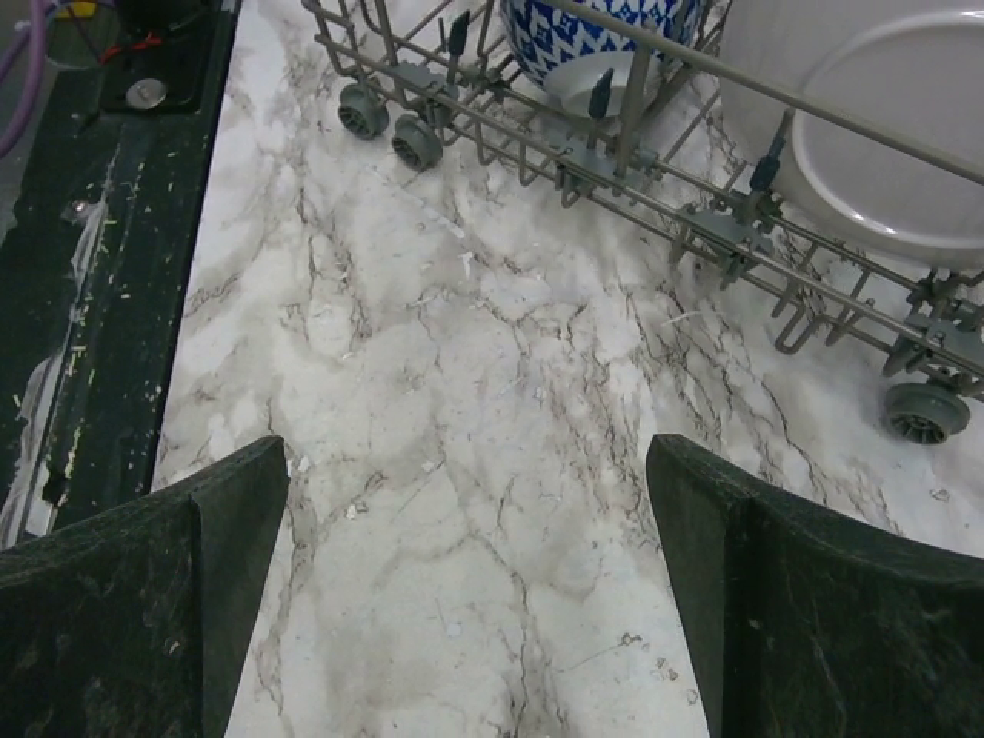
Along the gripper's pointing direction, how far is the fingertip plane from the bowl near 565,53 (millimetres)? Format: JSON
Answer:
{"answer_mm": 249}
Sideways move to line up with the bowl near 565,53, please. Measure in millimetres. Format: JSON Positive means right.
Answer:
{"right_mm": 48}
